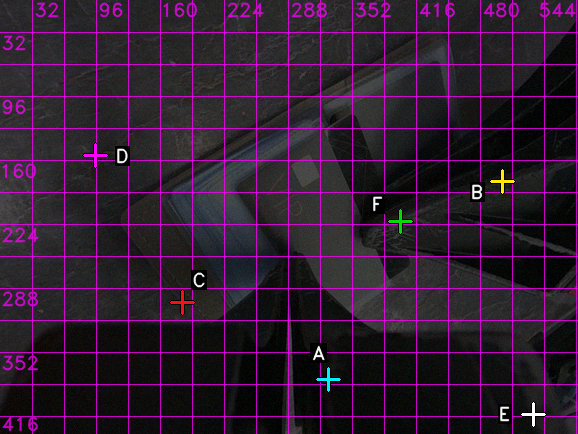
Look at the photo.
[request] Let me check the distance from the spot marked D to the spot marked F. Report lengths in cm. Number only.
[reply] 11.3
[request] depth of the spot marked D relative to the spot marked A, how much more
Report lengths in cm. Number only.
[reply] 8.0
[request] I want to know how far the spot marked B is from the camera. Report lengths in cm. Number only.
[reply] 12.4
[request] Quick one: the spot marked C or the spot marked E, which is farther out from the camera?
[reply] spot marked C
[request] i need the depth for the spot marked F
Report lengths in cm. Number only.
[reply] 14.4
